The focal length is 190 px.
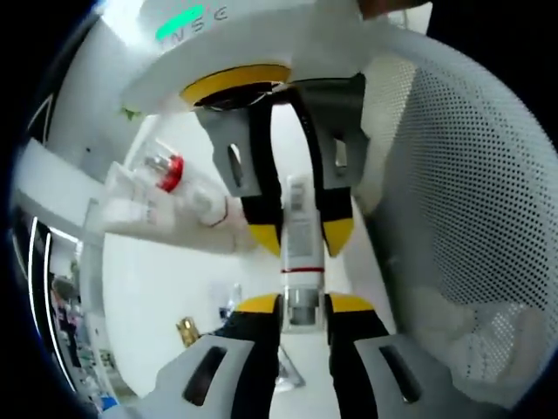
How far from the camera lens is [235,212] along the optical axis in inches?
6.73

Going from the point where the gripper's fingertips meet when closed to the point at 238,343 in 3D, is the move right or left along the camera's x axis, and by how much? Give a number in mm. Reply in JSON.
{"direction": "left", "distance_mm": 19}

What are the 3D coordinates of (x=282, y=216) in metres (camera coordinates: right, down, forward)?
(-0.010, 0.002, 0.129)

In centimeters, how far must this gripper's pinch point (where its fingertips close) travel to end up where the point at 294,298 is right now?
1.8

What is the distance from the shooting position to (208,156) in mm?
339

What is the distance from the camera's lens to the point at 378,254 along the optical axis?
0.189 meters

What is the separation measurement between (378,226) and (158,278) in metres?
0.414

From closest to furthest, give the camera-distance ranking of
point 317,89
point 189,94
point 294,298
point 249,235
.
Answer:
1. point 189,94
2. point 317,89
3. point 294,298
4. point 249,235

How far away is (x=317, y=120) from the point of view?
8.0 centimetres

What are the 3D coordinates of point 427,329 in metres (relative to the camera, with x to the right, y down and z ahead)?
(0.142, 0.124, 0.134)

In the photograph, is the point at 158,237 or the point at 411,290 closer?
the point at 158,237

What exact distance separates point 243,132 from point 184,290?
29.1 centimetres

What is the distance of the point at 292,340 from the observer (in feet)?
0.585

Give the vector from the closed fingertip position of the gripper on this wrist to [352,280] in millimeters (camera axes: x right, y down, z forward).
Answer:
(61, 19, 57)

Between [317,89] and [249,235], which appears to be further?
[249,235]

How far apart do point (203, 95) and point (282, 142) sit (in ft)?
0.854

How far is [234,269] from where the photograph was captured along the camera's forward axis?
23.3 cm

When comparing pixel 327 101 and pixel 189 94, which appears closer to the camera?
pixel 189 94

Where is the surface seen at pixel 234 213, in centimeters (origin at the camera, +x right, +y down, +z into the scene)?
(-6.0, -0.1, 16.9)

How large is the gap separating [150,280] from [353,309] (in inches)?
17.01

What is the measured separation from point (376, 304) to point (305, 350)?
0.095 metres

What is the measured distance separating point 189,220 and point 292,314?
118mm

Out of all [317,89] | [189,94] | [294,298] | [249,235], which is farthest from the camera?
[249,235]

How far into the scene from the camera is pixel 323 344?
6.54 inches

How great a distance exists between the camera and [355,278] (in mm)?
181

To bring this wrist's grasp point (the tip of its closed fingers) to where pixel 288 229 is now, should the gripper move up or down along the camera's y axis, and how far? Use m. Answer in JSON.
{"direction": "up", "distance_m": 0.041}

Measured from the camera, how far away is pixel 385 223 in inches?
7.69
